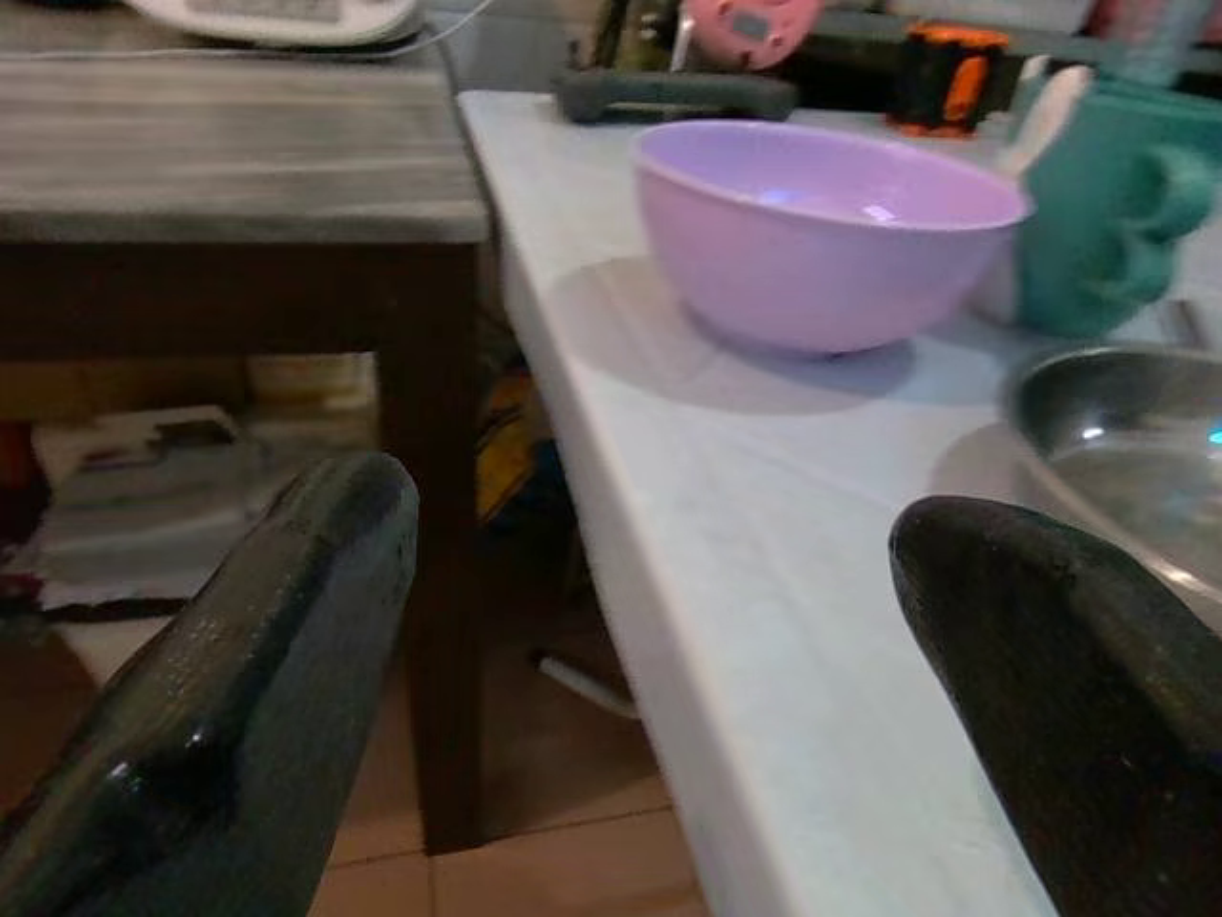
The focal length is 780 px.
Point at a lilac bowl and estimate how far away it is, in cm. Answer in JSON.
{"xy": [812, 239], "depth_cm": 23.1}
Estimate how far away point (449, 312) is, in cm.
43.1
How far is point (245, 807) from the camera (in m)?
0.058
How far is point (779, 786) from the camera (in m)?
0.145
